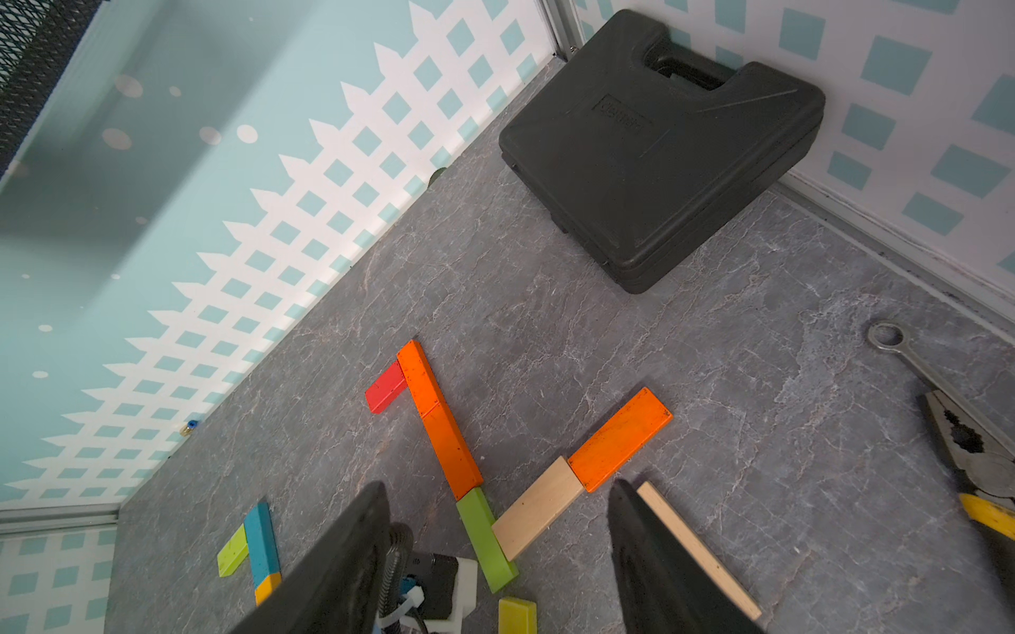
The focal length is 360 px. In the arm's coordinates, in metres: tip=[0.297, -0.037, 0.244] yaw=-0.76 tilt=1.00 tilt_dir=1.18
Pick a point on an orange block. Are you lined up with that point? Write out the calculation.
Orange block: pixel (621, 439)
Spot straight below the gripper: (646, 496)
Offset right in the image: about -0.011 m
Offset up in the image: about 0.039 m
Image right, in the arm's axes = (cos(yaw), sin(yaw)) = (cos(-0.76), sin(-0.76)) = (0.725, -0.689)
Image up, in the arm's axes = (-sin(yaw), cos(yaw)) = (0.689, 0.725)
Move = offset right * image right + offset up * image up = -0.011 * (0.725, -0.689) + 0.039 * (0.689, 0.725) = (0.019, 0.036) m
Target = tip + move = (0.297, -0.037) + (0.019, 0.036) = (0.316, -0.001) m
Distance to move = sqrt(0.019^2 + 0.036^2) = 0.041 m
Lined up (within 0.02 m)? 0.041 >= 0.02, so no
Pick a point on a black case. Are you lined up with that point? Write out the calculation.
Black case: pixel (658, 148)
Spot straight below the gripper: (646, 496)
Offset right in the image: about 0.061 m
Offset up in the image: about 0.251 m
Image right, in the arm's axes = (cos(yaw), sin(yaw)) = (cos(-0.76), sin(-0.76)) = (0.725, -0.689)
Image up, in the arm's axes = (-sin(yaw), cos(yaw)) = (0.689, 0.725)
Move = offset right * image right + offset up * image up = 0.061 * (0.725, -0.689) + 0.251 * (0.689, 0.725) = (0.217, 0.140) m
Target = tip + move = (0.297, -0.037) + (0.217, 0.140) = (0.514, 0.103) m
Distance to move = sqrt(0.217^2 + 0.140^2) = 0.258 m
Lined up (within 0.02 m)? 0.258 >= 0.02, so no
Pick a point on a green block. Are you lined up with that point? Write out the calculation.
Green block: pixel (486, 539)
Spot straight below the gripper: (646, 496)
Offset right in the image: about -0.141 m
Offset up in the image: about -0.035 m
Image right, in the arm's axes = (cos(yaw), sin(yaw)) = (cos(-0.76), sin(-0.76)) = (0.725, -0.689)
Image up, in the arm's axes = (-sin(yaw), cos(yaw)) = (0.689, 0.725)
Move = offset right * image right + offset up * image up = -0.141 * (0.725, -0.689) + (-0.035) * (0.689, 0.725) = (-0.126, 0.072) m
Target = tip + move = (0.297, -0.037) + (-0.126, 0.072) = (0.171, 0.035) m
Distance to move = sqrt((-0.126)^2 + 0.072^2) = 0.145 m
Lined up (within 0.02 m)? 0.145 >= 0.02, so no
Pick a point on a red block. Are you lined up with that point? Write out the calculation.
Red block: pixel (386, 388)
Spot straight below the gripper: (646, 496)
Offset right in the image: about -0.283 m
Offset up in the image: about 0.108 m
Image right, in the arm's axes = (cos(yaw), sin(yaw)) = (cos(-0.76), sin(-0.76)) = (0.725, -0.689)
Image up, in the arm's axes = (-sin(yaw), cos(yaw)) = (0.689, 0.725)
Move = offset right * image right + offset up * image up = -0.283 * (0.725, -0.689) + 0.108 * (0.689, 0.725) = (-0.131, 0.273) m
Target = tip + move = (0.297, -0.037) + (-0.131, 0.273) = (0.166, 0.236) m
Distance to move = sqrt((-0.131)^2 + 0.273^2) = 0.303 m
Lined up (within 0.02 m)? 0.303 >= 0.02, so no
